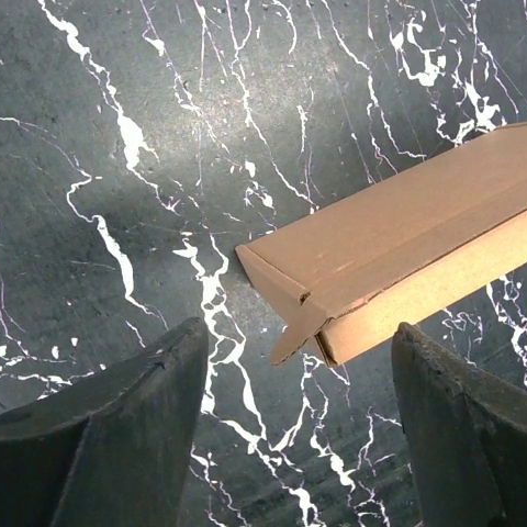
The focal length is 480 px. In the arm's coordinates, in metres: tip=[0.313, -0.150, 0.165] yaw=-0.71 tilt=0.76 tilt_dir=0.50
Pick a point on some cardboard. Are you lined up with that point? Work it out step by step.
Cardboard: at (373, 262)
Spot straight below the gripper: (222, 256)
Offset right in the image: about 0.038 m
Offset up in the image: about 0.014 m
Image right, in the arm's axes = (cos(yaw), sin(yaw)) = (cos(-0.71), sin(-0.71)) = (0.758, -0.652)
Image up, in the arm's axes = (-sin(yaw), cos(yaw)) = (0.652, 0.758)
Move = offset right * image right + offset up * image up = 0.038 * (0.758, -0.652) + 0.014 * (0.652, 0.758) = (0.038, -0.014) m
New position = tip + move = (0.313, -0.150) + (0.038, -0.014) = (0.351, -0.164) m
Length of the move = sqrt(0.038^2 + (-0.014)^2) = 0.040 m
Lined up (within 0.02 m)? 0.040 >= 0.02, so no
